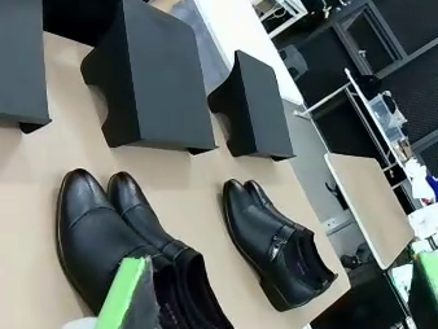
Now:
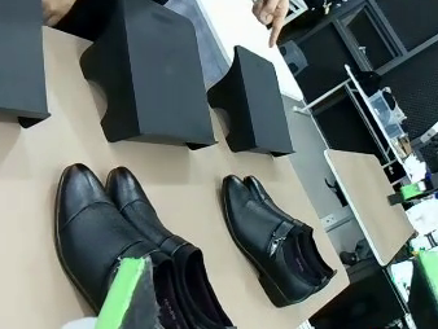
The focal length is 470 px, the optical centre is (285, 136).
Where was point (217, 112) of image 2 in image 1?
[217, 116]
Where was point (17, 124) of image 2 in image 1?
[18, 130]
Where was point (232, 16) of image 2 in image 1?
[232, 20]
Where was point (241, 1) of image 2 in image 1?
[241, 6]
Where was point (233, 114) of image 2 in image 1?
[234, 119]
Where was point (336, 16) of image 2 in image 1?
[336, 20]
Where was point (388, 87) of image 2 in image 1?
[388, 90]
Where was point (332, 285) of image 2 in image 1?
[333, 289]
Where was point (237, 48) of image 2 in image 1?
[237, 53]
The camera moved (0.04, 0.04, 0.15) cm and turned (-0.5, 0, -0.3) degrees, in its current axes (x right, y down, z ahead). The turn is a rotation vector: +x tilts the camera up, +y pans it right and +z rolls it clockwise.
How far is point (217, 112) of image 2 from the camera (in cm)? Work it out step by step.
Match in image 1: (217, 116)
Lens distortion: small
With the camera's turn undone = (217, 116) rotated by (0.5, 0, 0.3) degrees = (217, 112)
Parallax in x = 217 - 217 = 0 px, too small to triangulate
Estimated depth ≈ 106.3 cm
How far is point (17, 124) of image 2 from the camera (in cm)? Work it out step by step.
Match in image 1: (18, 130)
Lens distortion: too large to triangulate
Estimated depth ≈ 51.8 cm
